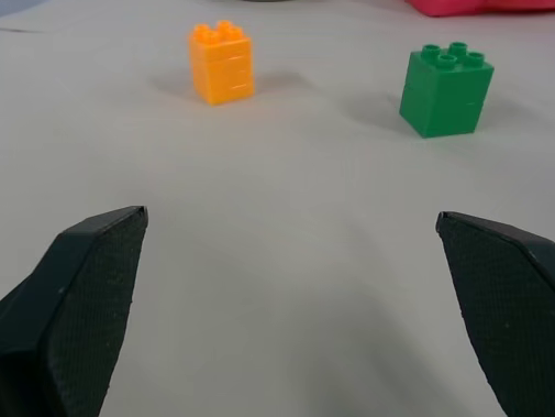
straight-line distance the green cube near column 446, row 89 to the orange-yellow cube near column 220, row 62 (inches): 5.2
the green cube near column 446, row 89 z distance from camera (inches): 8.8
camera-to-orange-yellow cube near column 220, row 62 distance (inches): 10.4
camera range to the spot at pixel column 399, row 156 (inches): 8.7
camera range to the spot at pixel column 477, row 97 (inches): 9.0
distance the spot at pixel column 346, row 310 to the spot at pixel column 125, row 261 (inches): 3.1
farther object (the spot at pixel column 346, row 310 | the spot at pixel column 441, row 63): spot at pixel column 441, row 63
